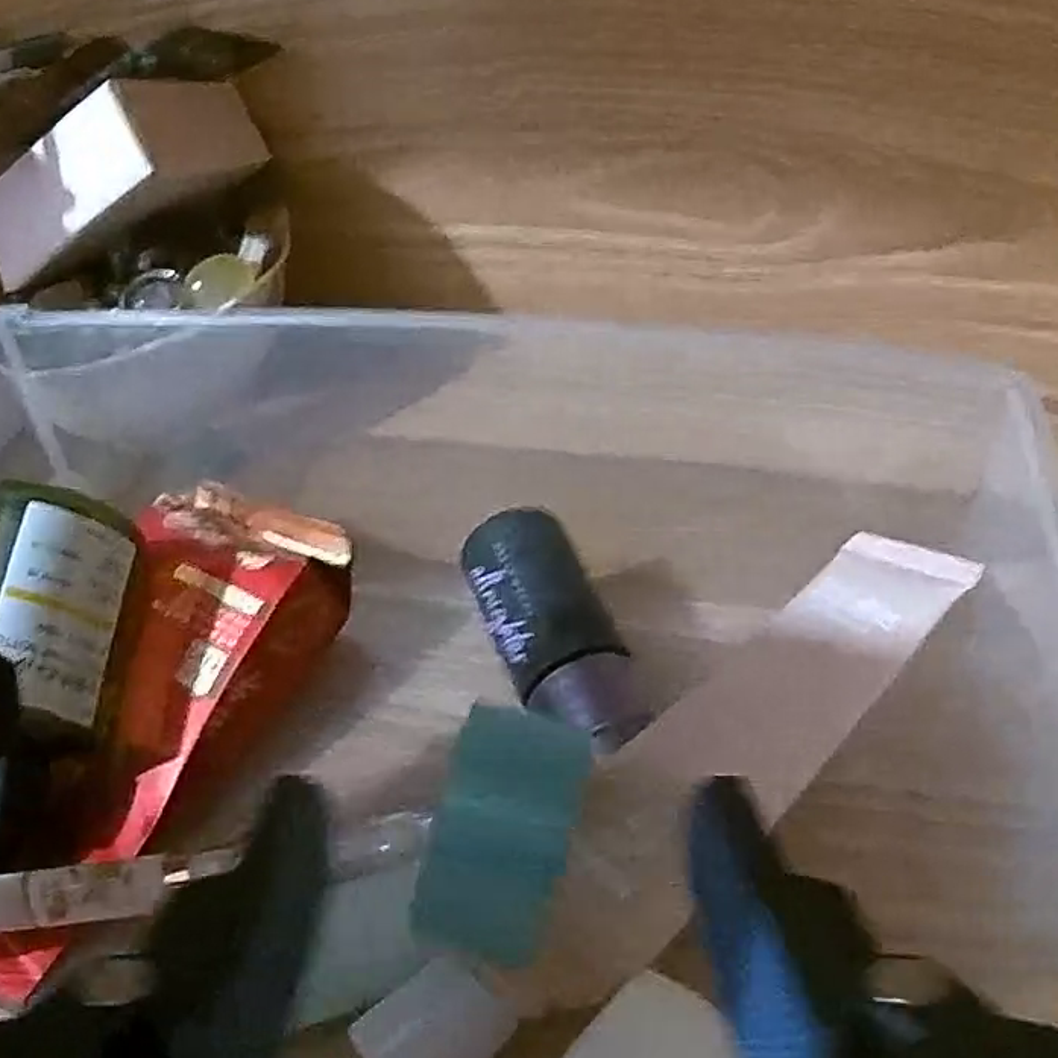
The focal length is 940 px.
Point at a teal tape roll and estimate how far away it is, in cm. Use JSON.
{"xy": [497, 855], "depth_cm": 14.2}
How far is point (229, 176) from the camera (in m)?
0.276
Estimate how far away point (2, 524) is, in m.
0.179
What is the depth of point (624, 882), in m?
0.154
